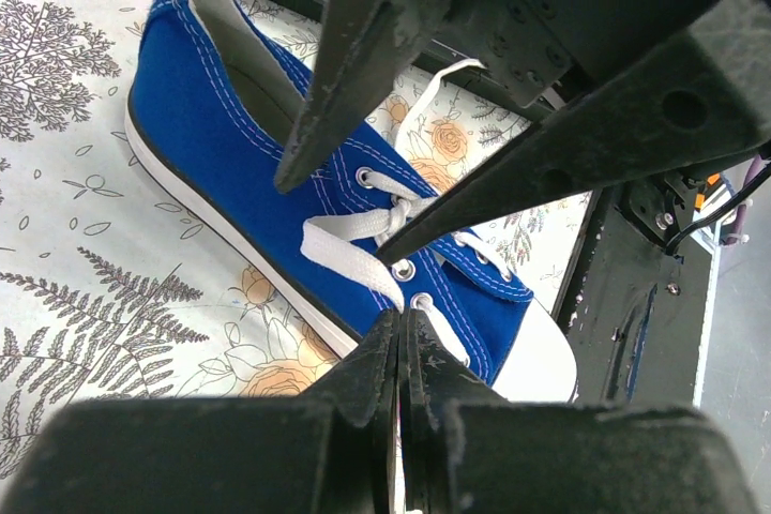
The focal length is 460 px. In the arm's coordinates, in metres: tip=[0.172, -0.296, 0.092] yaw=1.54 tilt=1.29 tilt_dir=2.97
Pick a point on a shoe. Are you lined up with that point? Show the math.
Shoe: pixel (218, 86)
Where the gripper would land, going straight down: (327, 358)
Gap right in the picture ~ -0.069 m
Gap up in the picture ~ 0.085 m
Picture right, in the arm's axes = (cos(yaw), sin(yaw)) = (cos(1.54), sin(1.54)) = (0.031, 1.000)
Picture up, in the arm's axes = (-sin(yaw), cos(yaw)) = (-1.000, 0.031)
Move = gap right * picture right + gap up * picture up = -0.069 * (0.031, 1.000) + 0.085 * (-1.000, 0.031) = (-0.087, -0.066) m
Target = tip + move = (0.172, -0.296) + (-0.087, -0.066) = (0.085, -0.362) m
Length of the move = sqrt((-0.087)**2 + (-0.066)**2) = 0.109 m
Lined up (within 0.02 m)? 0.109 >= 0.02, so no
